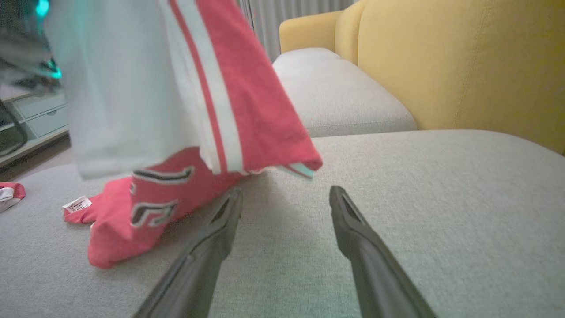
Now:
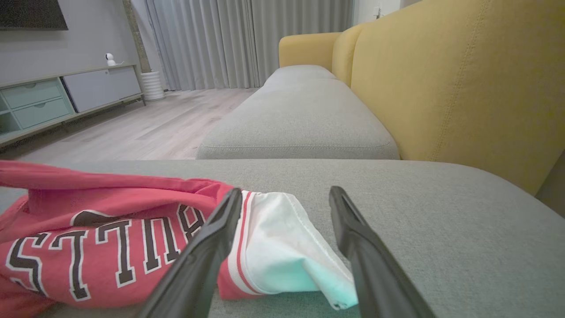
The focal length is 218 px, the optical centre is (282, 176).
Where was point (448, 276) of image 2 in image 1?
[488, 228]
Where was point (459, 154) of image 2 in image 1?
[480, 120]
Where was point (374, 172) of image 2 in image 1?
[399, 142]
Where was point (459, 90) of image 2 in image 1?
[478, 54]
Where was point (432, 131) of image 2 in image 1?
[451, 100]
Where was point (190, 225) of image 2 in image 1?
hidden
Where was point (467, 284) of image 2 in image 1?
[507, 234]
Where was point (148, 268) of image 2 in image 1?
hidden
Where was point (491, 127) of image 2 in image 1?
[511, 90]
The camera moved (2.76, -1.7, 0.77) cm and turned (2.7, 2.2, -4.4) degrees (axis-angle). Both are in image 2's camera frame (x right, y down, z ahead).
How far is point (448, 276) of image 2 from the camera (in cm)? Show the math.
In image 1: (488, 228)
Lens distortion: too large to triangulate
Estimated depth ~ 18.3 cm
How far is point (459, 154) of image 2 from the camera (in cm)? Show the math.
In image 1: (480, 120)
Lens distortion: small
With the camera's turn undone = (480, 120) rotated by (-2.7, -2.2, 4.4) degrees = (467, 147)
Shift in x = 467 - 459 = 8 px, too small to triangulate
Estimated depth ~ 46.8 cm
